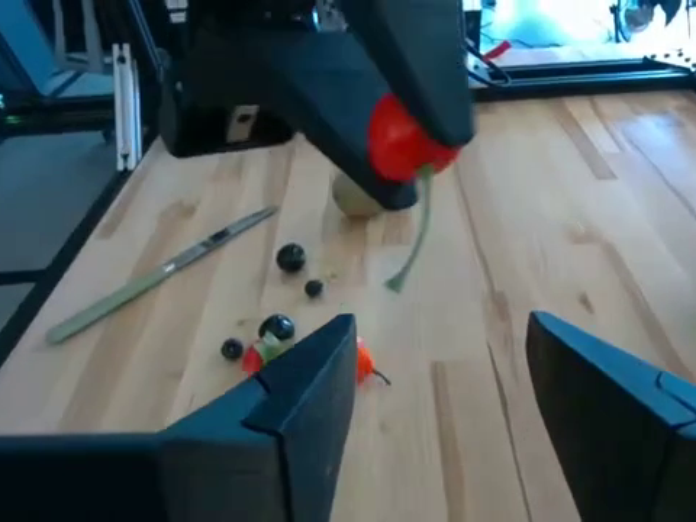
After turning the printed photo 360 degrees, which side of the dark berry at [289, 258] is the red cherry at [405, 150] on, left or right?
right
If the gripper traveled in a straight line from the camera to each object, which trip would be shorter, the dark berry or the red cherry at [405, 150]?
the red cherry
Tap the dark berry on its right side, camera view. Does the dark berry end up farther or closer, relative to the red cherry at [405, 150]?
farther
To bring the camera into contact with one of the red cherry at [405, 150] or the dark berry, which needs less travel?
the red cherry
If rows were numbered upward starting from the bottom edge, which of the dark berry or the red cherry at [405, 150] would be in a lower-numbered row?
the dark berry
